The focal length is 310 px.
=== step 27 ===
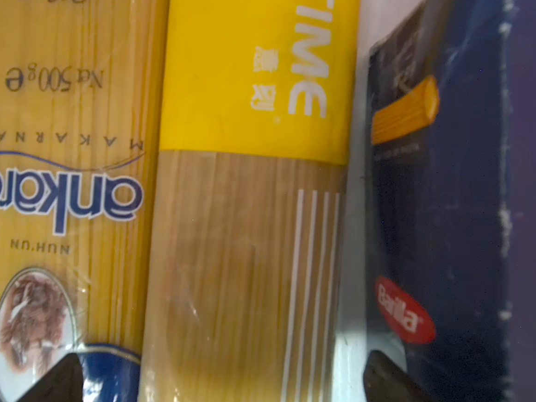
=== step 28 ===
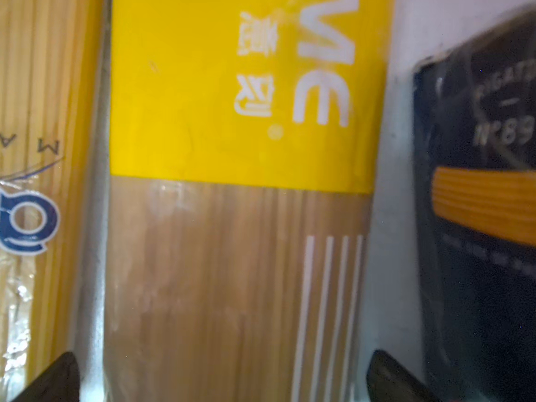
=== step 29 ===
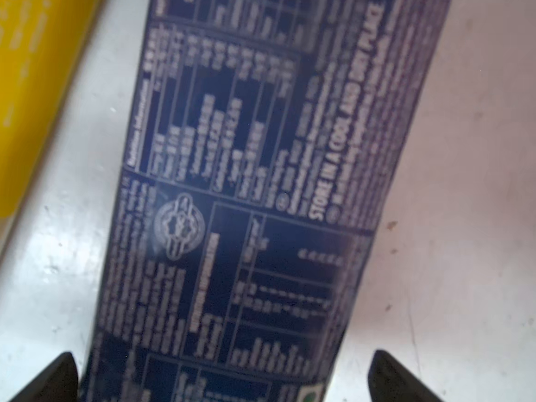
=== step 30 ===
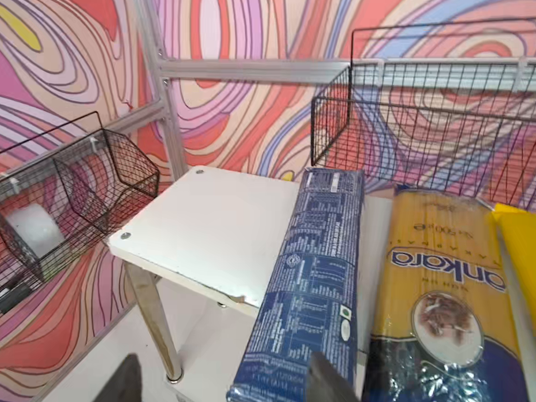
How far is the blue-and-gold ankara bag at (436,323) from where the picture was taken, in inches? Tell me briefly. Looks like 9.3 inches.
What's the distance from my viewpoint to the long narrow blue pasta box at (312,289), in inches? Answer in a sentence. I'd estimate 9.5 inches.
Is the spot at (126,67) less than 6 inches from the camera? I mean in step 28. Yep.
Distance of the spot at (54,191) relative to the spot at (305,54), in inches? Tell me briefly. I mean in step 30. Just about 20.0 inches.
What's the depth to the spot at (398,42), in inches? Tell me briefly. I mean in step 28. Roughly 4.3 inches.
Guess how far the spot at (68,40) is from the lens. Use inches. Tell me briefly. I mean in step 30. Somewhere near 20.1 inches.
